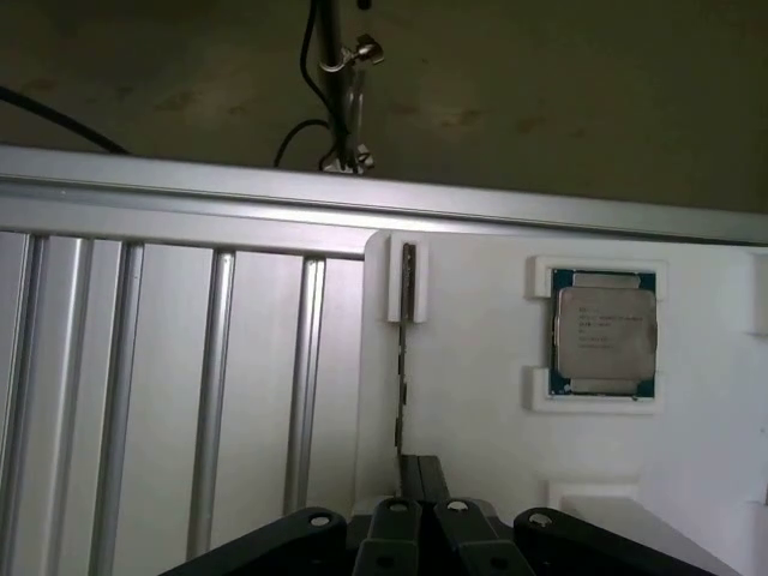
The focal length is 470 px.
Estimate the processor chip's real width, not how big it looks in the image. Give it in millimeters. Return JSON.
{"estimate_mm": 43}
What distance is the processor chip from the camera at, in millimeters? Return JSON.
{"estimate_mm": 193}
